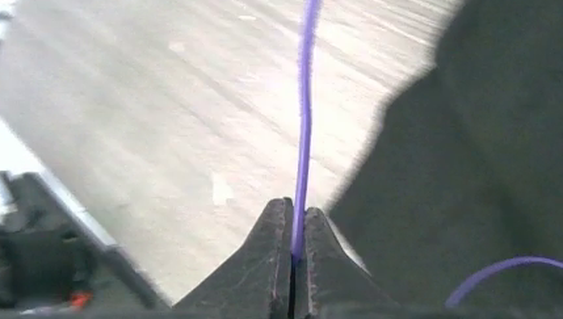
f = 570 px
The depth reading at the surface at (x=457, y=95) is 31.0 cm.
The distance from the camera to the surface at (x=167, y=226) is 44.9 cm.
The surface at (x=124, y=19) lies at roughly 48.5 cm from the camera.
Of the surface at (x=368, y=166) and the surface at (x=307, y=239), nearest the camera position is the surface at (x=307, y=239).
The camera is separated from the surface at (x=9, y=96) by 57.2 cm.
